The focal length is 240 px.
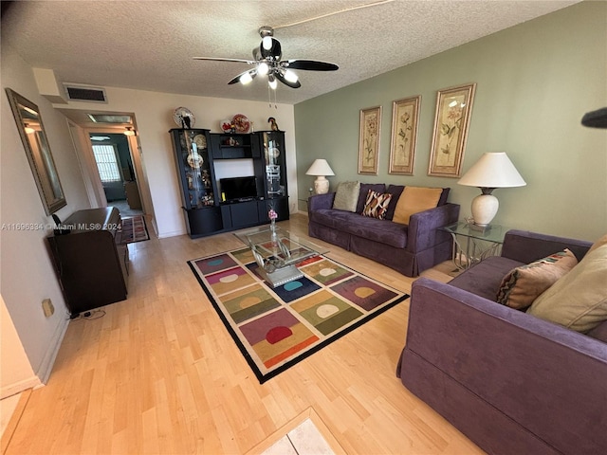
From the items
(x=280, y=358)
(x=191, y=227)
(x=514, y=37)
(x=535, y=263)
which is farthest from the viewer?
(x=191, y=227)

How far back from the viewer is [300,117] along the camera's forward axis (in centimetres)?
488

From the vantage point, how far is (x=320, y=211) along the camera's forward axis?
3598mm

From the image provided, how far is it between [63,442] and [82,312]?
4.35ft

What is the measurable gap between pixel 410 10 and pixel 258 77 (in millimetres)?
2017

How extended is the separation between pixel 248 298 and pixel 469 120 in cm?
289

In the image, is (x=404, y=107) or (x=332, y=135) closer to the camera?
(x=404, y=107)

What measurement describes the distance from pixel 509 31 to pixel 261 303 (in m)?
3.30

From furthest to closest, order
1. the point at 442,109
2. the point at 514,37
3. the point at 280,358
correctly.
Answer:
the point at 442,109 > the point at 514,37 > the point at 280,358

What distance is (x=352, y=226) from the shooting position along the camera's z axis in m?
3.04

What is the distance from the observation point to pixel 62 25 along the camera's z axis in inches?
71.9

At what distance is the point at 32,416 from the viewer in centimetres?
127

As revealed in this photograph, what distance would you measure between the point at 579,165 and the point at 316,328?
2.51m

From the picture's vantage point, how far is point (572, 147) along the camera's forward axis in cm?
197

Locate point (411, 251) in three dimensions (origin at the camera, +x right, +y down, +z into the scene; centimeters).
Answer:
(111, 25, 248)

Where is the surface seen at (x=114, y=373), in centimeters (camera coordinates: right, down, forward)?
(-120, 92, 152)

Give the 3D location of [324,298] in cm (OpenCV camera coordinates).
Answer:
(20, 65, 222)

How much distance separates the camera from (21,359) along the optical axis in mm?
1382

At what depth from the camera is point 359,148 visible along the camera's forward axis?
3752 mm

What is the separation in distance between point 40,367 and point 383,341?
2.20 meters

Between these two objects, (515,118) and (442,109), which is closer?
(515,118)

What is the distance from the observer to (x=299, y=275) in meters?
2.60

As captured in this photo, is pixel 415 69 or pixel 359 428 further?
pixel 415 69
